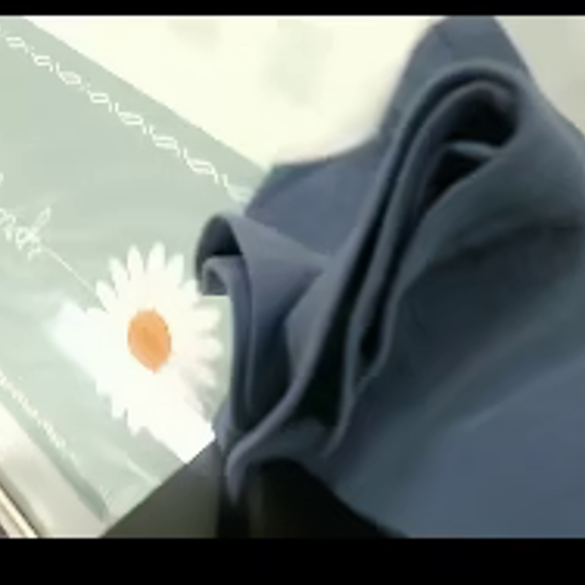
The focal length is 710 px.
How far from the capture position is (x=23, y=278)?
0.550 m

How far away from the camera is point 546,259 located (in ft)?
1.017

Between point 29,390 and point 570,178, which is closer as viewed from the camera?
point 570,178

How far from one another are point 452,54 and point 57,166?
0.305m

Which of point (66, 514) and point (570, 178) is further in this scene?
point (66, 514)

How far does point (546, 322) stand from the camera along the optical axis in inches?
12.17

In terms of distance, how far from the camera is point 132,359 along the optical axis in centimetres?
48.0

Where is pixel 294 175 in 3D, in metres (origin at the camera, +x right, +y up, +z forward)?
(0.001, 0.065, 0.400)

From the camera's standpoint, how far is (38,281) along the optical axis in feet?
1.766

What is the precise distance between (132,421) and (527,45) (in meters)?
0.328

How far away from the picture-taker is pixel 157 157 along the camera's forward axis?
0.462 m

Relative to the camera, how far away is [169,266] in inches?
18.03

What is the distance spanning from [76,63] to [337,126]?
22.9 centimetres

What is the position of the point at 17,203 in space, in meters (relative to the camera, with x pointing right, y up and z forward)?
(-0.218, 0.071, 0.553)

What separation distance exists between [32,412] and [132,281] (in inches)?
6.09

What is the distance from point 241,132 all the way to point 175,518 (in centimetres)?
31.8

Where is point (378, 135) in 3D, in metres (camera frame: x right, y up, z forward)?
(0.043, 0.080, 0.371)

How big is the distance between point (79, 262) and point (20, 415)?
0.469 ft

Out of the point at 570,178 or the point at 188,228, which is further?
the point at 188,228

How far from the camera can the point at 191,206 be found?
44.6 centimetres

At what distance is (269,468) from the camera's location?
0.549 ft
